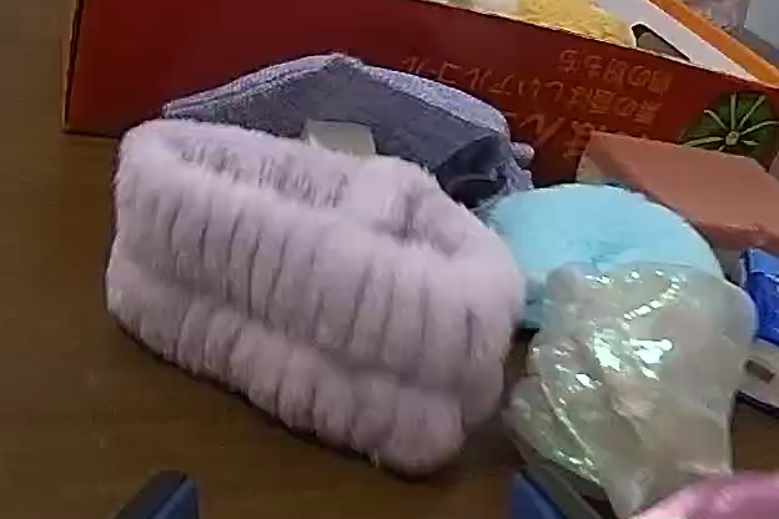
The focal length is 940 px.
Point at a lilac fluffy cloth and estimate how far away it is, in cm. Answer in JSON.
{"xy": [321, 282], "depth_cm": 20.2}
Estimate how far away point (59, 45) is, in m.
0.38
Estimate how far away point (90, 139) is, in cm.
32.1
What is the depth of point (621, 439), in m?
0.21
